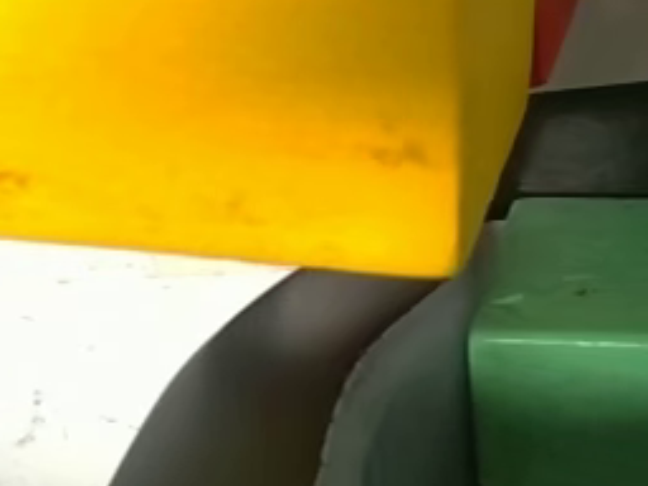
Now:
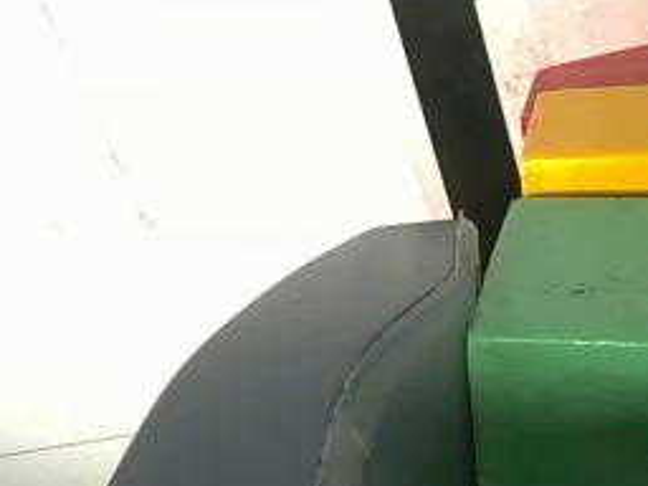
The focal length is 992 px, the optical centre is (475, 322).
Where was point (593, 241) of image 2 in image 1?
moved
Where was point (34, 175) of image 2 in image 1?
out of view
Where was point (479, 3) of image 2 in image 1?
out of view
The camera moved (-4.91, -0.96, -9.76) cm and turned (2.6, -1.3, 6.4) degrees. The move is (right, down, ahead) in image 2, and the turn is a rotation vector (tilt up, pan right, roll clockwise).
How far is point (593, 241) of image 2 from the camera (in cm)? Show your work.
Same point in image 1: it moved, so can't triangulate
Estimated depth ≈ 12.4 cm
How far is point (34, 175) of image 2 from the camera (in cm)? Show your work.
Same point in image 1: out of view, so can't triangulate
Estimated depth ≈ 24.6 cm
